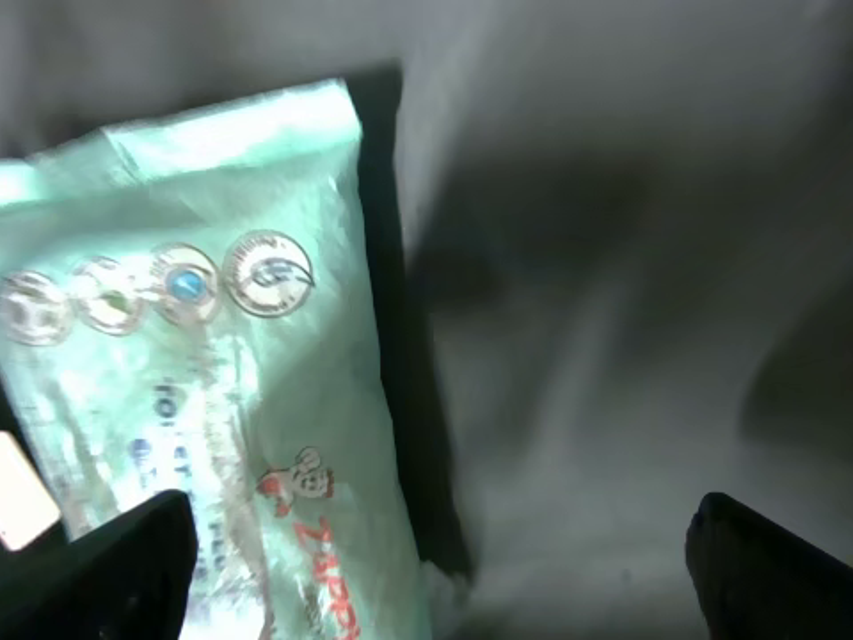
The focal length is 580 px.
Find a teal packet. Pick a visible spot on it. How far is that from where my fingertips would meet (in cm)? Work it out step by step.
Where the fingertips would meet: pixel (431, 525), depth ≈ 9.5 cm
Teal packet: pixel (155, 251), depth ≈ 9.9 cm
Ahead = object depth - fingertip depth = 9.9 - 9.5 = 0.4 cm
Right of the fingertips ≈ -4.8 cm
Down from the fingertips ≈ -4.6 cm
Distance = √(ahead² + right² + down²) = √(0.4² + (-4.8)² + (-4.6)²) = 6.7 cm
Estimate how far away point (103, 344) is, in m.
0.10
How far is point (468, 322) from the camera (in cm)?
11.7
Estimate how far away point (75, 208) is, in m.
0.10
